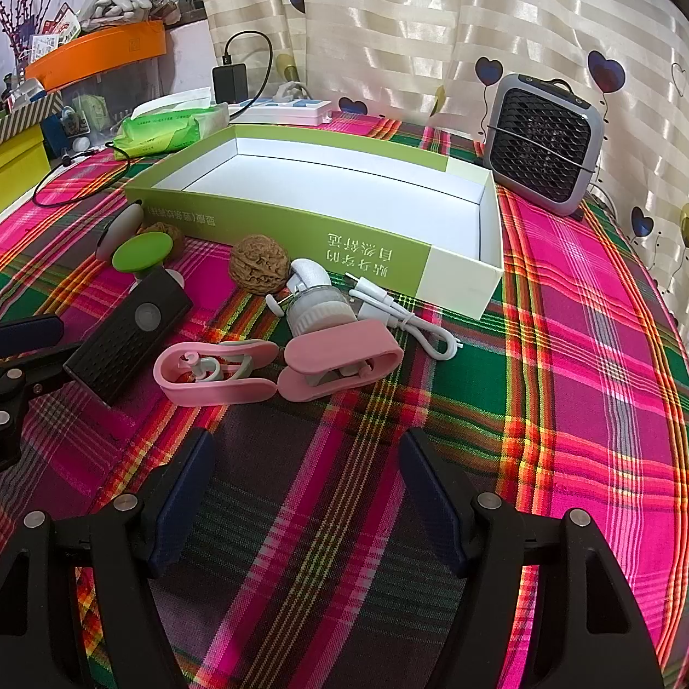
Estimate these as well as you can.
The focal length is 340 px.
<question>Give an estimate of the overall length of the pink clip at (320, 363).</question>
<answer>It measures roughly 47 millimeters.</answer>
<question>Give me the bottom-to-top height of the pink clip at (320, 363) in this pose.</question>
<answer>It's 25 millimeters tall.</answer>
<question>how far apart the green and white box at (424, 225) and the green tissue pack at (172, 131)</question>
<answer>That's roughly 301 millimeters.</answer>
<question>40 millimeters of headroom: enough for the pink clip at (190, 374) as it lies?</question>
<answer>Yes.</answer>
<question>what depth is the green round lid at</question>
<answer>I'd say 152 millimeters.</answer>
